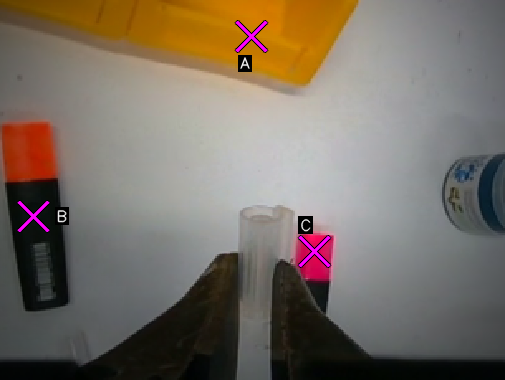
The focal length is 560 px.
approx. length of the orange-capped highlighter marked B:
10 centimeters
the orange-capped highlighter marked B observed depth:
30 centimeters
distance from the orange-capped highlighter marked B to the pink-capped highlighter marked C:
18 centimeters
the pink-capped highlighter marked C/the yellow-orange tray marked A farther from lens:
the pink-capped highlighter
